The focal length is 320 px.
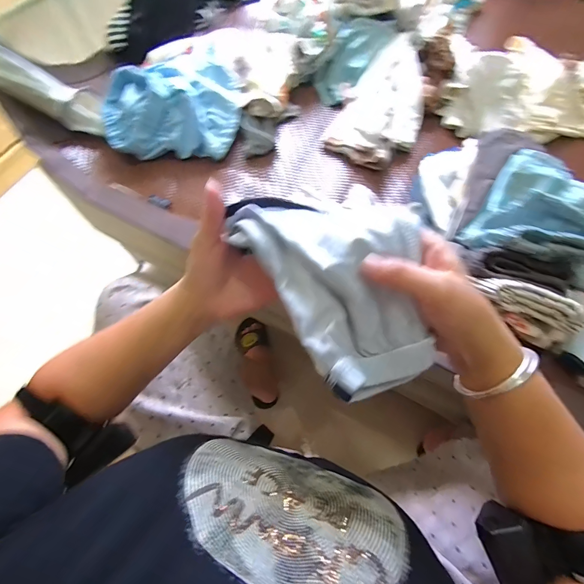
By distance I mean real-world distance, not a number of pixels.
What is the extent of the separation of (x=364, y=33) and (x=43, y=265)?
1.338 metres

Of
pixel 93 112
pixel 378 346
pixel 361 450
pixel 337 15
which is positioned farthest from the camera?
pixel 361 450

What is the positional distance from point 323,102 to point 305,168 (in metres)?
0.164

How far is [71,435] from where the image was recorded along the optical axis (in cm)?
31.3

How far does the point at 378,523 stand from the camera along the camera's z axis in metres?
0.231

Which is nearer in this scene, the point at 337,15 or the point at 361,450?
the point at 337,15

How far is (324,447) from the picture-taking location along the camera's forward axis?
57.97 inches

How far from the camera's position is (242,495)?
9.24 inches

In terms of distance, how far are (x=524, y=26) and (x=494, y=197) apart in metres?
0.756

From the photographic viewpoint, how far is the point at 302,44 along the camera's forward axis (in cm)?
59.1

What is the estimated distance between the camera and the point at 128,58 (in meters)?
0.688

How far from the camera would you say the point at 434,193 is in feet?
1.569

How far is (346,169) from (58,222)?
120.7 centimetres

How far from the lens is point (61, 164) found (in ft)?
1.732

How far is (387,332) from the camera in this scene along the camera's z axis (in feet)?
0.846

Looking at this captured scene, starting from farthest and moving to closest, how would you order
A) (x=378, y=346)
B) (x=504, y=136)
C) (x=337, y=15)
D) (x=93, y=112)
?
1. (x=337, y=15)
2. (x=93, y=112)
3. (x=504, y=136)
4. (x=378, y=346)

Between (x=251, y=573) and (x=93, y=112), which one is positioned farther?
(x=93, y=112)

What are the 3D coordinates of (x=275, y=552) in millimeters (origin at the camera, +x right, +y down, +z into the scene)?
(-11, 166, 206)

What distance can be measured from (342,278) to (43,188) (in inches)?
54.47

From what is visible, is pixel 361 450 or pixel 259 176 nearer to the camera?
pixel 259 176

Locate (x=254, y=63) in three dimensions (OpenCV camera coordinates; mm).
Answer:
(-70, -429, 605)

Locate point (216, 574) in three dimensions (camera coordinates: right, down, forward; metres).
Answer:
(-0.041, 0.154, 0.176)

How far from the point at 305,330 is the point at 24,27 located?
109.9cm
